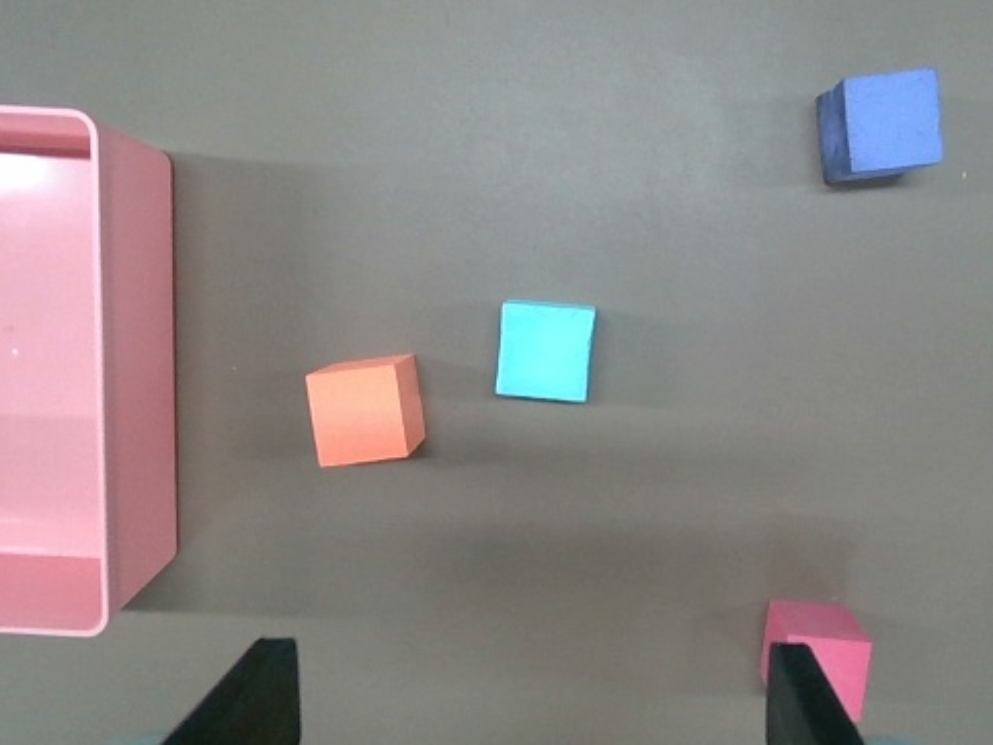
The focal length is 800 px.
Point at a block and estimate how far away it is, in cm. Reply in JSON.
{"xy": [368, 417], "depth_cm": 51.5}
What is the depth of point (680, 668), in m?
0.60
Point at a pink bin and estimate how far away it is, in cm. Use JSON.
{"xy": [50, 243], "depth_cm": 56.2}
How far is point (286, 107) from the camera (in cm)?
55.4
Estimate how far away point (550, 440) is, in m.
0.58
